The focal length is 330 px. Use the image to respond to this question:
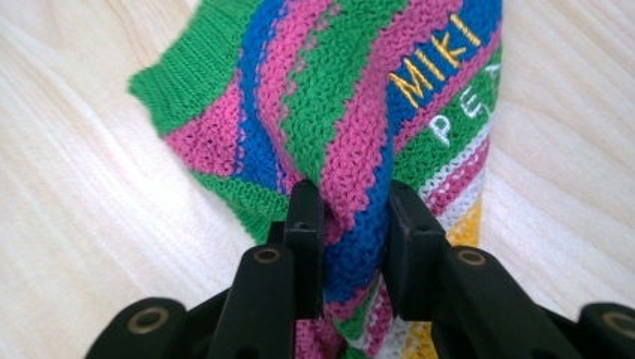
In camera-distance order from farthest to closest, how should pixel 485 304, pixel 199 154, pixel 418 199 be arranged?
pixel 199 154, pixel 418 199, pixel 485 304

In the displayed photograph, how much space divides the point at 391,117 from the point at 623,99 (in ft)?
0.33

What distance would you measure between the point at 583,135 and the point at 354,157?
10.1 centimetres

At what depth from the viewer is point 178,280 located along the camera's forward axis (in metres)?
0.13

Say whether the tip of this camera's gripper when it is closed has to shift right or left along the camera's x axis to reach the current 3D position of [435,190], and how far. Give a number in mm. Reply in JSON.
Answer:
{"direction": "right", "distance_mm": 26}

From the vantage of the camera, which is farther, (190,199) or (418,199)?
(190,199)

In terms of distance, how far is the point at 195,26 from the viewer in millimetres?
118

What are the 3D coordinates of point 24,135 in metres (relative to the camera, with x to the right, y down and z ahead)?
(-0.127, -0.019, 0.140)

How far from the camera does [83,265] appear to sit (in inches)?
5.26

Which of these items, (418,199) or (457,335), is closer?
(457,335)

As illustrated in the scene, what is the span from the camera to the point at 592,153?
0.403 ft

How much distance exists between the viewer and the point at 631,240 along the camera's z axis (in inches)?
4.70

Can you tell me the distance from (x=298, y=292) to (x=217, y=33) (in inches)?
3.55

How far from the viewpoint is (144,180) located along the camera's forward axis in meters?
0.14

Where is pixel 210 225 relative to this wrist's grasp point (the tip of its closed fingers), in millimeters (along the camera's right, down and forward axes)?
(-52, 12, 19)

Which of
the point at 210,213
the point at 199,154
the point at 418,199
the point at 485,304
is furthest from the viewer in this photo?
the point at 210,213

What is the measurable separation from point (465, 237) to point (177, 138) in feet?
0.32

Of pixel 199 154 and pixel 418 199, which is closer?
pixel 418 199

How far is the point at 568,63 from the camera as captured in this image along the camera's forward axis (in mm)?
126

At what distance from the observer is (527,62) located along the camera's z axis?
0.13 metres

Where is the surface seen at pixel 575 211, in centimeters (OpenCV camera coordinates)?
(9.7, 1.2, 12.2)

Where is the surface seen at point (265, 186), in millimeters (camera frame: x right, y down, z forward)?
(-17, 2, 106)

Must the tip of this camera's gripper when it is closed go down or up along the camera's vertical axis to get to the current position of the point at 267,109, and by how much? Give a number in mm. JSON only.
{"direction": "up", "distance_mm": 26}

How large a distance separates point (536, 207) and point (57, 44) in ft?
0.69

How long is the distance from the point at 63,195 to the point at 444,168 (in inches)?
5.94

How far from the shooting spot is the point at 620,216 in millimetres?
120

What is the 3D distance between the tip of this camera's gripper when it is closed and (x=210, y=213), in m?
0.06
